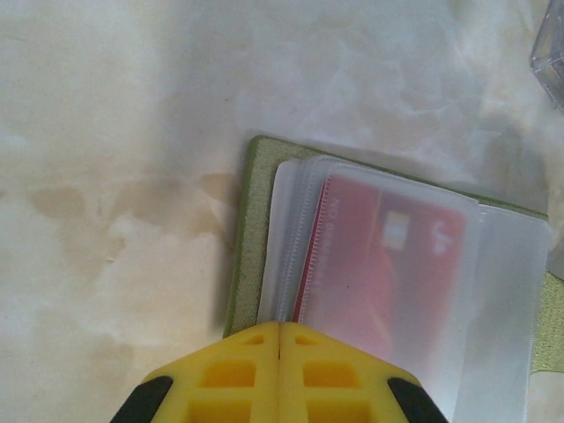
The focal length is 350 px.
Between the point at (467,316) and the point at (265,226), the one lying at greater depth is the point at (467,316).
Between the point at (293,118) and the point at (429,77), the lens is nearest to the point at (293,118).
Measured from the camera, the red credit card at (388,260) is 10.9 cm away.
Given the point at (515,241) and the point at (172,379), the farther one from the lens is the point at (515,241).
